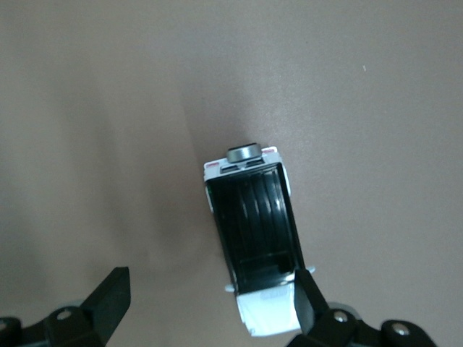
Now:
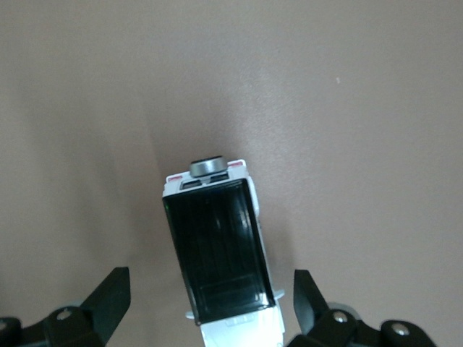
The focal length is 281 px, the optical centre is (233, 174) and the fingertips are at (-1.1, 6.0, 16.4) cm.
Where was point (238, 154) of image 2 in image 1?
[268, 141]
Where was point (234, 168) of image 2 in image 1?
[268, 154]
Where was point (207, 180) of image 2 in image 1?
[244, 165]
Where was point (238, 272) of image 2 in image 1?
[273, 248]
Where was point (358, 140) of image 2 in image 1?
[384, 125]
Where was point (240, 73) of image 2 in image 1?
[270, 64]
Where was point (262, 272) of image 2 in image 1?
[295, 249]
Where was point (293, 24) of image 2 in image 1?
[320, 15]
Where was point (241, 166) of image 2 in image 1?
[274, 152]
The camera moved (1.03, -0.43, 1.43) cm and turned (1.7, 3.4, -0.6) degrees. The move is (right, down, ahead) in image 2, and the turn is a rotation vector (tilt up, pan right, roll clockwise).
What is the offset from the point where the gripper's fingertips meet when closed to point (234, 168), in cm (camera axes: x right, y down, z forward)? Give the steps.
Match in image 1: (268, 154)
Lens distortion: small
Without the rotation = (268, 154) rotated by (-1.7, -3.4, 0.6) degrees = (251, 163)
Shift in x = 251 - 234 = 17 px
Pixels from centre = 251 - 233 = 18 px
Depth = (focal length * move right - pixels from centre * move ahead) / shift = (281 * 1.03 - 18 * 1.43) / 17 = (289.43 - 25.74) / 17 = 263.69 / 17 = 15.5 cm
Right of the camera = (x - centre x) * depth / focal length = (234 - 233) * 15.5 / 281 = 0.1 cm
Down from the camera = (y - centre y) * depth / focal length = (168 - 174) * 15.5 / 281 = -0.3 cm
From the fingertips = (right, down, depth) - fingertips = (0.1, -0.3, 15.5) - (-1.1, 6.0, 16.4) = (1.2, -6.3, -0.9) cm
If I closed now, would that point be between the fingertips? no
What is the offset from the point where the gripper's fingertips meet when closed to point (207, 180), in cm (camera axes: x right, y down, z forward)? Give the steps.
Match in image 1: (244, 165)
Lens distortion: small
Without the rotation = (244, 165) rotated by (-1.7, -3.4, 0.6) degrees = (227, 173)
Shift in x = 227 - 207 = 20 px
Pixels from centre = 227 - 233 = -6 px
Depth = (focal length * move right - pixels from centre * move ahead) / shift = (281 * 1.03 - (-6) * 1.43) / 20 = (289.43 - (-8.58)) / 20 = 298.01 / 20 = 14.9 cm
Right of the camera = (x - centre x) * depth / focal length = (207 - 233) * 14.9 / 281 = -1.4 cm
Down from the camera = (y - centre y) * depth / focal length = (180 - 174) * 14.9 / 281 = 0.3 cm
From the fingertips = (right, down, depth) - fingertips = (-1.4, 0.3, 14.9) - (-1.1, 6.0, 16.4) = (-0.3, -5.7, -1.5) cm
If I closed now, would that point be between the fingertips? no
